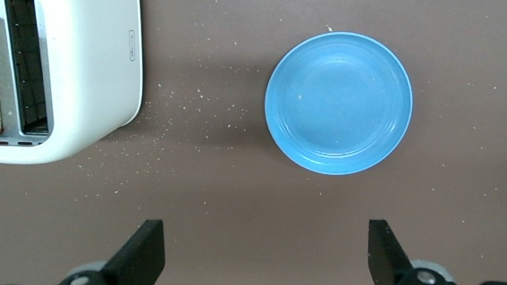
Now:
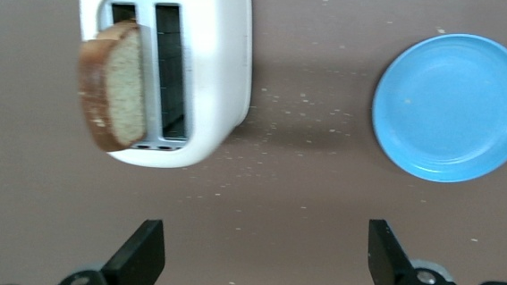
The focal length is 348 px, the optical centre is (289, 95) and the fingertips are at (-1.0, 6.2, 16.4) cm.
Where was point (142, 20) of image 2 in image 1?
out of view
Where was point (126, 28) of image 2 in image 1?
out of view
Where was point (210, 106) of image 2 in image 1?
[73, 101]
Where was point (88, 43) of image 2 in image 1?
out of view
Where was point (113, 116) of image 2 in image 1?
out of view
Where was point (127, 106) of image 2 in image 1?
out of view
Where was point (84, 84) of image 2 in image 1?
out of view
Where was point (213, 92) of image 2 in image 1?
[75, 86]
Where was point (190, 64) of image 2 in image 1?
[47, 58]
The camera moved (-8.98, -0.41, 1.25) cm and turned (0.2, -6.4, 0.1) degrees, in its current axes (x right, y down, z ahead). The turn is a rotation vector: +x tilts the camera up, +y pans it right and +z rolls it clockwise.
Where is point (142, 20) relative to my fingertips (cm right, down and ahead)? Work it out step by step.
In image 1: out of view, so can't triangulate
Estimated depth ≈ 31.5 cm
Right of the camera = (x - centre x) * depth / focal length = (142 - 289) * 31.5 / 348 = -13.3 cm
Down from the camera = (y - centre y) * depth / focal length = (20 - 95) * 31.5 / 348 = -6.8 cm
Offset = (right, down, depth) - fingertips = (-13.3, -6.8, 31.5) - (-1.0, 6.2, 16.4) = (-12.3, -13.0, 15.1) cm
Between the fingers? no
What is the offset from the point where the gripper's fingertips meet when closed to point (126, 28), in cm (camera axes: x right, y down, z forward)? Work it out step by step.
In image 1: out of view, so can't triangulate
Estimated depth ≈ 29.9 cm
Right of the camera ≈ -14.1 cm
Down from the camera ≈ -5.9 cm
Offset = (right, down, depth) - fingertips = (-14.1, -5.9, 29.9) - (-1.0, 6.2, 16.4) = (-13.1, -12.1, 13.5) cm
Between the fingers? no
